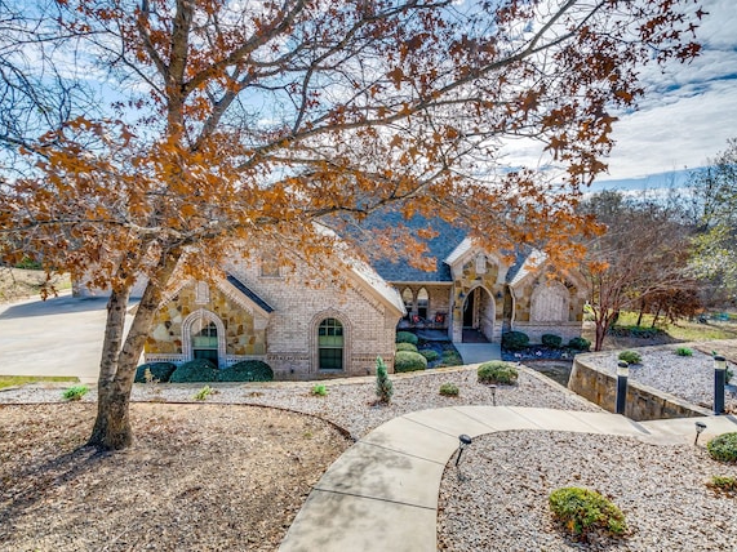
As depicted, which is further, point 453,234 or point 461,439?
point 453,234

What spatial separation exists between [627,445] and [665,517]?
98.2 inches

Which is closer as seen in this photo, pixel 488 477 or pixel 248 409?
pixel 488 477

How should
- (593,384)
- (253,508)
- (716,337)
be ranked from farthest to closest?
(716,337) > (593,384) > (253,508)

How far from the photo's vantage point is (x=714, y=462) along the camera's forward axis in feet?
21.3

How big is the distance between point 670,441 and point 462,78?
299 inches

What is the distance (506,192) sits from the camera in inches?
222

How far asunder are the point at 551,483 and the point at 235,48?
24.7ft

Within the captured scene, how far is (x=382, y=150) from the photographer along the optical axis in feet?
20.1

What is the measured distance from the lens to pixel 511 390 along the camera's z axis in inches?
392

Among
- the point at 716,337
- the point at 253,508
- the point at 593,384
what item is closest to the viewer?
the point at 253,508

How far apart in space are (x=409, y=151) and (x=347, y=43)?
2281 millimetres

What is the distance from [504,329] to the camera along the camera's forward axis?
20.7 metres

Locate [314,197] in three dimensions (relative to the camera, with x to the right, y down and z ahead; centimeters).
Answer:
(-73, -105, 536)

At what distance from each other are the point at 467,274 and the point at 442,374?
9646mm

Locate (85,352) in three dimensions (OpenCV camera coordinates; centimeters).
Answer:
(-1182, 322, 1678)

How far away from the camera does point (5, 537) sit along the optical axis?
4.30 m

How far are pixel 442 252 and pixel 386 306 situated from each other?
953 cm

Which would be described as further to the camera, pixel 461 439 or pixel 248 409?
pixel 248 409

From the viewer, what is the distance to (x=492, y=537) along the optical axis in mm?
4268

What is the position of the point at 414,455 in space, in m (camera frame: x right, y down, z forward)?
(0.72, 2.79, 6.14)

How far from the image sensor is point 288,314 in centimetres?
1415

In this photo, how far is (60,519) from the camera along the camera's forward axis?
460 cm
